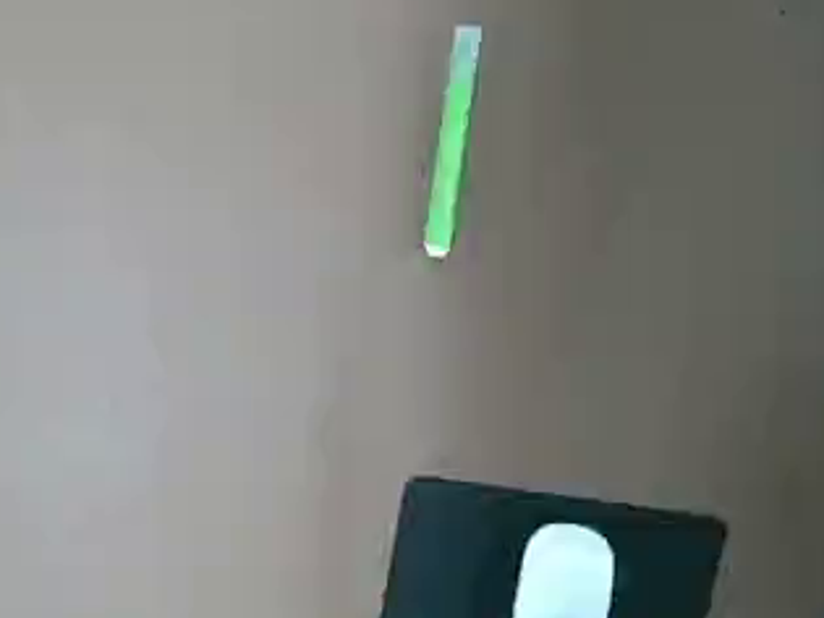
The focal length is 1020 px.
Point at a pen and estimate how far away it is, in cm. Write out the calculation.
Pixel: (448, 142)
Edge pixels: (436, 258), (467, 24)
Size in the image = sqrt((467 - 436)^2 + (258 - 24)^2) = 236 px
Real size ≈ 13.5 cm
Distance from the camera = focal length * real size / size in the image = 1020 * 13.5 / 236 = 58.3 cm
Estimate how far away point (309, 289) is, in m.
0.62
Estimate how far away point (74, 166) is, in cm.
60.7
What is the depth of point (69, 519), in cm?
65.1
